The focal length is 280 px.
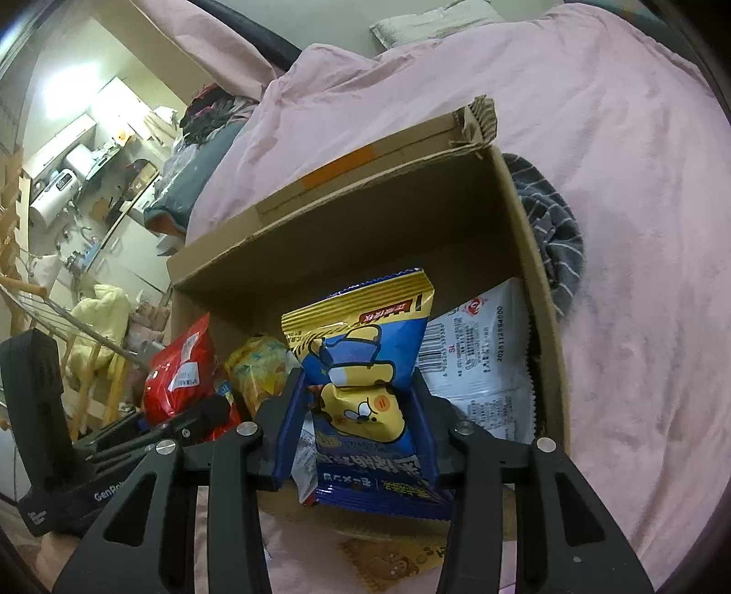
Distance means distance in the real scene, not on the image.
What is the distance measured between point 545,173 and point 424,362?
261 millimetres

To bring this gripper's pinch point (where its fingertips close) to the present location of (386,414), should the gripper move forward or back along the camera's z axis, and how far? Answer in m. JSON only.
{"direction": "back", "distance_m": 0.032}

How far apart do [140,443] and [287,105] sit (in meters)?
0.82

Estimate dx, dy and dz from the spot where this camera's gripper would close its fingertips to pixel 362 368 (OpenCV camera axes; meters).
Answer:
(0.002, -0.013, -0.025)

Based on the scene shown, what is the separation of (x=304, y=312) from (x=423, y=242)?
12.0cm

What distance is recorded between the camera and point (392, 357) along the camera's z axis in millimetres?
104

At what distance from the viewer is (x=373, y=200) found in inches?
5.87

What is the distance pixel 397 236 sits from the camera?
19.3cm

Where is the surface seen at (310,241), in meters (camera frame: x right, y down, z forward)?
(-0.030, -0.043, 0.187)

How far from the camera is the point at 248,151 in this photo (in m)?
0.51

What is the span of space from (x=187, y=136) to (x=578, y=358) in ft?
3.56

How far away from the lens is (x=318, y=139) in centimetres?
54.9

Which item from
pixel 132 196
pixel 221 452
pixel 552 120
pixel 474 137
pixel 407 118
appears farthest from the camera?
pixel 132 196

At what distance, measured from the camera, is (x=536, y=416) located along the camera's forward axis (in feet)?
0.37

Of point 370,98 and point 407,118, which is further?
point 370,98

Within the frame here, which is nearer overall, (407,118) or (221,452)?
(221,452)

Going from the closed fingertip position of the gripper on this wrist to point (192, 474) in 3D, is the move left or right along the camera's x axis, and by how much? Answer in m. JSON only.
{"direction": "left", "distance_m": 0.048}

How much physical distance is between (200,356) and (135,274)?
2508mm

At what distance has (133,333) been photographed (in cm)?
164.4

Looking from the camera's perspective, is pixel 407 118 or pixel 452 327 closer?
pixel 452 327

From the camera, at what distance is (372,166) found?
290 mm

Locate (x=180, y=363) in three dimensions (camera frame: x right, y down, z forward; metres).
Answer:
(-0.109, 0.037, 0.150)

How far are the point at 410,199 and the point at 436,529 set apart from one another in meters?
0.18

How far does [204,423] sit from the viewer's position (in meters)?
0.14

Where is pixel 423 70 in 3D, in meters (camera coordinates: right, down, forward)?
(0.185, -0.627, 0.545)

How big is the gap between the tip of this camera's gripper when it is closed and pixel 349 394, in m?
0.03

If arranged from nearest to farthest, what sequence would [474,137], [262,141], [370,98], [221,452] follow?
1. [221,452]
2. [474,137]
3. [262,141]
4. [370,98]
